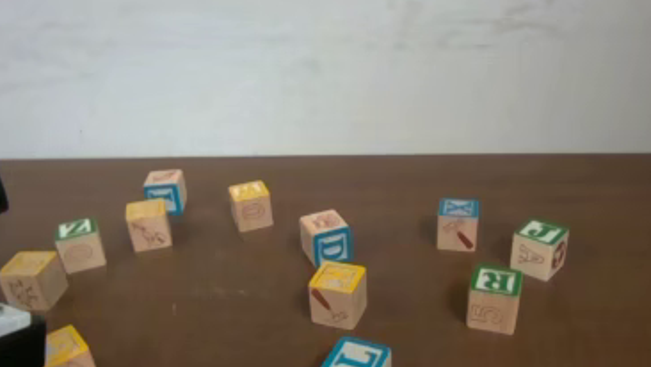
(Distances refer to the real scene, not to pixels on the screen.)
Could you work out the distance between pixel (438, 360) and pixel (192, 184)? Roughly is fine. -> 35 centimetres.
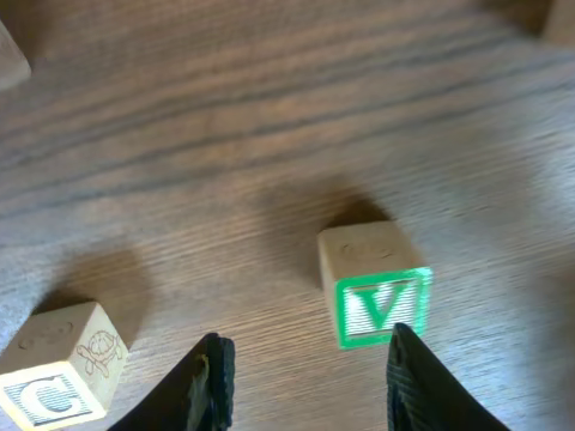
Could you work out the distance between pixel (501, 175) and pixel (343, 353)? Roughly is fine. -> 10 centimetres.
